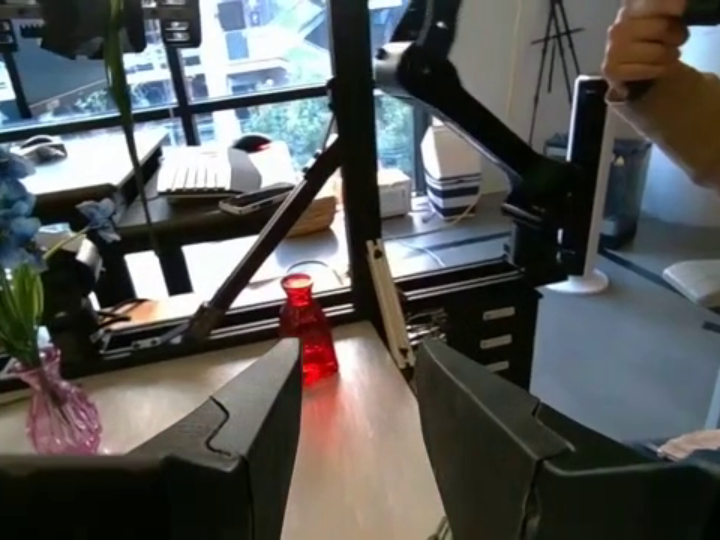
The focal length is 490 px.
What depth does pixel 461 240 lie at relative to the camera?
2.94 m

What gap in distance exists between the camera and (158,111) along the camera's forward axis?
2.83 meters

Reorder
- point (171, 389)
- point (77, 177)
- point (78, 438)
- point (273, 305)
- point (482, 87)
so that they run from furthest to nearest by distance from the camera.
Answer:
point (482, 87)
point (77, 177)
point (273, 305)
point (171, 389)
point (78, 438)

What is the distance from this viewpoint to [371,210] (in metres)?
0.58

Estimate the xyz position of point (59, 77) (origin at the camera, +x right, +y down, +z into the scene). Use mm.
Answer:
(-565, -363, 864)

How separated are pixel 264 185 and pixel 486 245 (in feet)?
6.65

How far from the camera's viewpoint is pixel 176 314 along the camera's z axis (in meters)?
0.66

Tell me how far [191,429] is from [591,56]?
146.90 inches

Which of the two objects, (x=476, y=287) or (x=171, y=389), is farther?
(x=476, y=287)

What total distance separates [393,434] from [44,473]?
446mm

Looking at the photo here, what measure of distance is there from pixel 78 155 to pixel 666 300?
259.7 centimetres

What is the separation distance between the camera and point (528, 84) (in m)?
3.24

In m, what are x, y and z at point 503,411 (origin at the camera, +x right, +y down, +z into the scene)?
(0.020, 0.020, 0.071)

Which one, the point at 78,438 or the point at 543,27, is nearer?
the point at 78,438

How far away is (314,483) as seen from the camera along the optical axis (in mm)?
405

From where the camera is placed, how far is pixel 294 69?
9.855 ft

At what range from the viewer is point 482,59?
9.919ft

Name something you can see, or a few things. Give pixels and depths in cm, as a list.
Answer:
- small red vase [315,335]: 52.3 cm
- purple vase [60,417]: 40.2 cm
